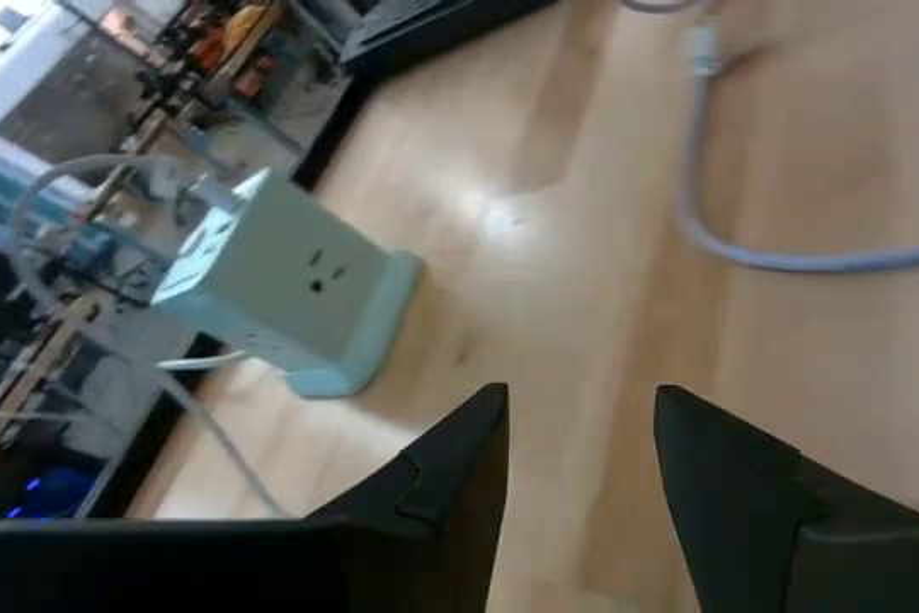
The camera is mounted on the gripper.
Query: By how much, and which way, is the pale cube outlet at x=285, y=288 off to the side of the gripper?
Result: left by 12.3 centimeters
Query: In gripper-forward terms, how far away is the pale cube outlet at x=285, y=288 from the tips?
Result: 13.8 centimeters
